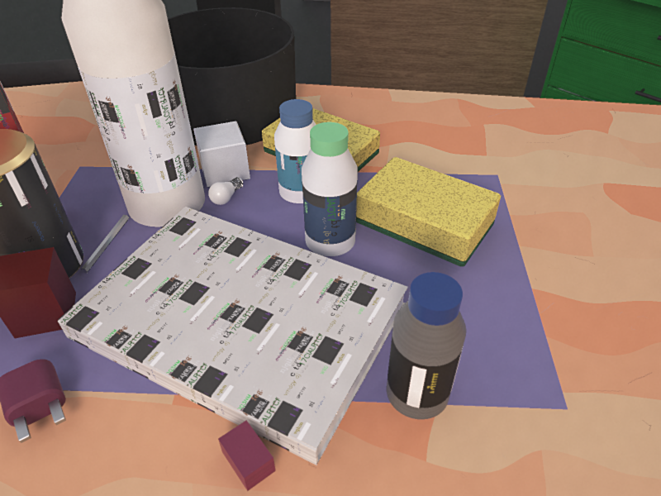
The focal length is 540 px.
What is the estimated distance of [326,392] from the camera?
0.36m

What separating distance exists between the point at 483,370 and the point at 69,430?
0.29 metres

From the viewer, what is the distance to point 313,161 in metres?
0.43

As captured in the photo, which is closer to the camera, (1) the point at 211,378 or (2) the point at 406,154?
(1) the point at 211,378

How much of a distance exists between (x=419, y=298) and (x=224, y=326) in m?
0.16

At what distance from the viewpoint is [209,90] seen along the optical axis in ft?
1.85

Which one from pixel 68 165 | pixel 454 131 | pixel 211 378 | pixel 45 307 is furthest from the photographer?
pixel 454 131

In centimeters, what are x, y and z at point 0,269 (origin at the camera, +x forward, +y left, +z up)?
(40.2, 24.5, -1.6)

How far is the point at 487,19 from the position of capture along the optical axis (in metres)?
2.09

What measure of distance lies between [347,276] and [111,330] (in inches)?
7.22

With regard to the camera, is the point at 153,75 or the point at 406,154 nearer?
the point at 153,75

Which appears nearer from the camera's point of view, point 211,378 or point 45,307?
point 211,378

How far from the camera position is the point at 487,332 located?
42.1cm

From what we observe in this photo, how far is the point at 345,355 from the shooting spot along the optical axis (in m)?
0.38

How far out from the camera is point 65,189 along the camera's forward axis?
56.0cm

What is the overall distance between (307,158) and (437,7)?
190.5cm

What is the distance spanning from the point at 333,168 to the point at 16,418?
11.07 inches

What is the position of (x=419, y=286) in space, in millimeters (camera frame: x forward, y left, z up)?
(314, -52, -22)

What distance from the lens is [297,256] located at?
1.491 ft

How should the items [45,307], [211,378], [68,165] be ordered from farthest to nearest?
[68,165] > [45,307] > [211,378]

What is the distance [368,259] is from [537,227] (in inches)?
6.56

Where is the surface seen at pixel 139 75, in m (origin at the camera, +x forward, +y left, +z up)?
(0.416, 0.147, 0.132)

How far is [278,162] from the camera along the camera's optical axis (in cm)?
51.8
